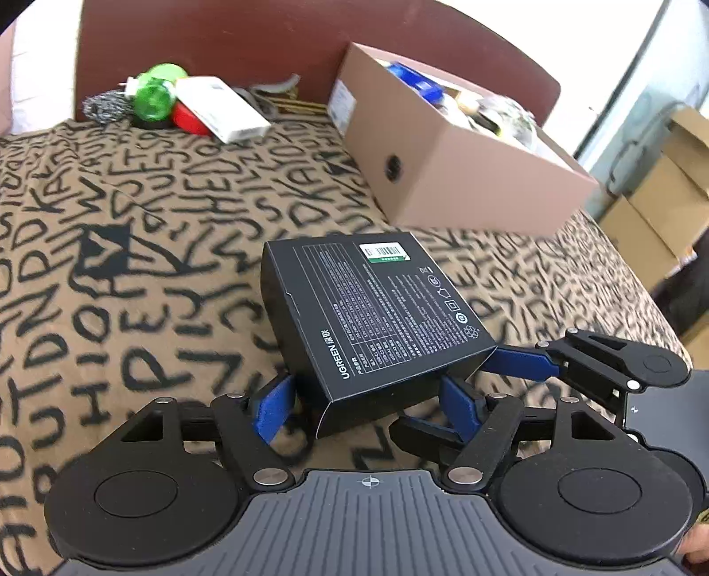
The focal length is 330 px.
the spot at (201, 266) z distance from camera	8 inches
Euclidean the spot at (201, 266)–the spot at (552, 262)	16 inches
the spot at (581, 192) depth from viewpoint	14 inches
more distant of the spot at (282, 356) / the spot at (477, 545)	The spot at (282, 356)
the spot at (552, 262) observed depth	16 inches
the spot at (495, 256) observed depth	14 inches
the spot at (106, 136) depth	10 inches
